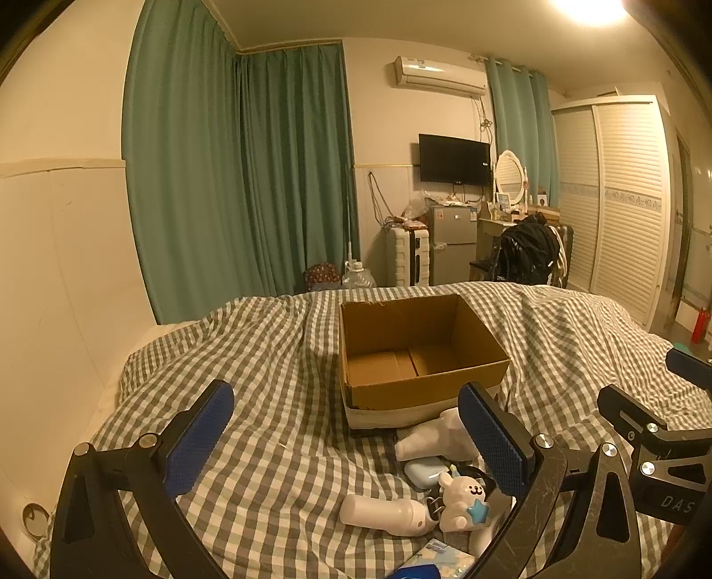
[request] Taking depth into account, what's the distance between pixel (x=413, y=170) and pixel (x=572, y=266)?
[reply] 6.5 ft.
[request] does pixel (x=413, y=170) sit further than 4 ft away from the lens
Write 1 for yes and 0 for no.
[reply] 1
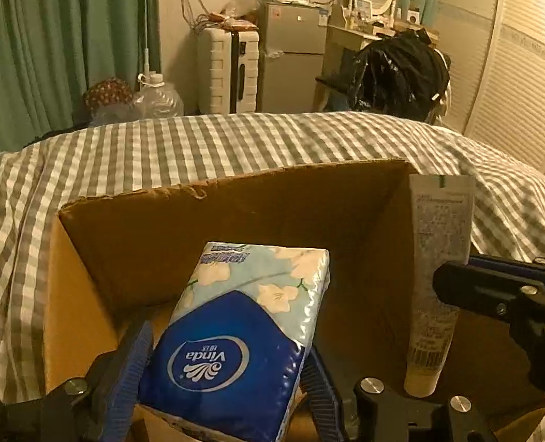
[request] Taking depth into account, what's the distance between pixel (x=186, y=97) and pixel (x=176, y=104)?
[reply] 2.1 ft.
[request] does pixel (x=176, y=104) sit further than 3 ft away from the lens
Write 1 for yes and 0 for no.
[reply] 1
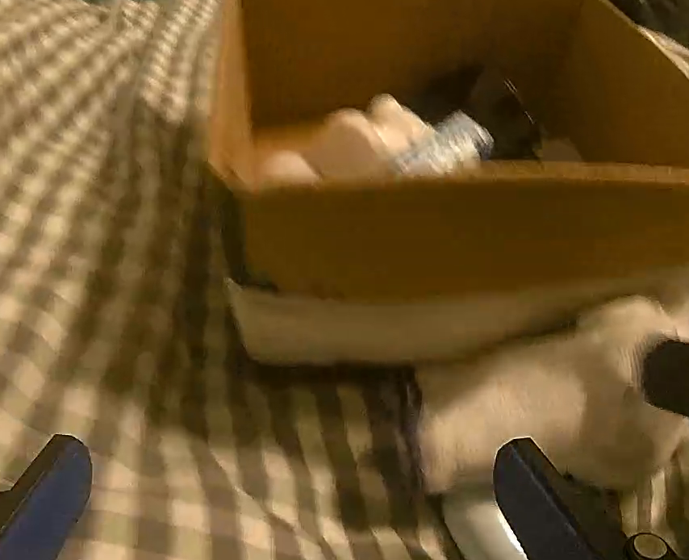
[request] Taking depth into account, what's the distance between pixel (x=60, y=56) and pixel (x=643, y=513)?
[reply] 1.3 ft.
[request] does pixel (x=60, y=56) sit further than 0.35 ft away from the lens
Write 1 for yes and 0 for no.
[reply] 1
